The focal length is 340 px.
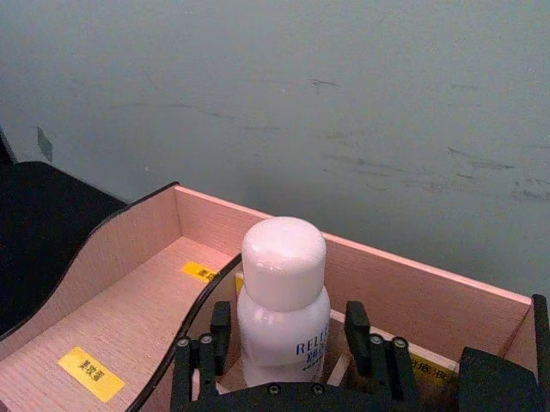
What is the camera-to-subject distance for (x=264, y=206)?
0.371 m

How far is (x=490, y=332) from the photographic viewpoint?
196 millimetres

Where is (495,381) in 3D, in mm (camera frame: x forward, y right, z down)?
(131, 87, 68)

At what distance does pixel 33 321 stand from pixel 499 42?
338 mm

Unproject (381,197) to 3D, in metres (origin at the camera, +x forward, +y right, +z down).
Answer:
(0.282, 0.090, -0.007)

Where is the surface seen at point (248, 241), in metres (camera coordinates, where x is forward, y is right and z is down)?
(0.140, -0.010, 0.015)

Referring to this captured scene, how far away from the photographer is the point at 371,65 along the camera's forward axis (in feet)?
0.783

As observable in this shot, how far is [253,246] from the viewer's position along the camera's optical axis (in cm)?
13.6

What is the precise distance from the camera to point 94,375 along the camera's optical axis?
0.204 m

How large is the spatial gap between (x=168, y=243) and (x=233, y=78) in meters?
0.166

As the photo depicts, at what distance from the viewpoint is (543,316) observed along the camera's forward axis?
0.548 feet

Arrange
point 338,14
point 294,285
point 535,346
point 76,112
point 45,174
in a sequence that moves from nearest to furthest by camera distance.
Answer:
point 294,285 → point 535,346 → point 338,14 → point 76,112 → point 45,174

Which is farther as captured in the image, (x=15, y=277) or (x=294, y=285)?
(x=15, y=277)

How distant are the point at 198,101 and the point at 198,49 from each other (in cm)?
5.3

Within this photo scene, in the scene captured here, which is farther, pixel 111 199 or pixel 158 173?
pixel 111 199

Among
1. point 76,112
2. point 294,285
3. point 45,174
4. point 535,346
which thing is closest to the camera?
point 294,285

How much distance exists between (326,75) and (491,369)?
0.706ft

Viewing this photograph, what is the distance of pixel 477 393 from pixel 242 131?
0.922 feet

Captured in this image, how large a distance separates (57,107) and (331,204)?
51.2 centimetres

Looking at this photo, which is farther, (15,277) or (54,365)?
(15,277)

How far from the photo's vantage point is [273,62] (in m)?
0.284

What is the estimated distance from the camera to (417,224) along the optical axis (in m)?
0.273

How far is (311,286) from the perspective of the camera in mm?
137
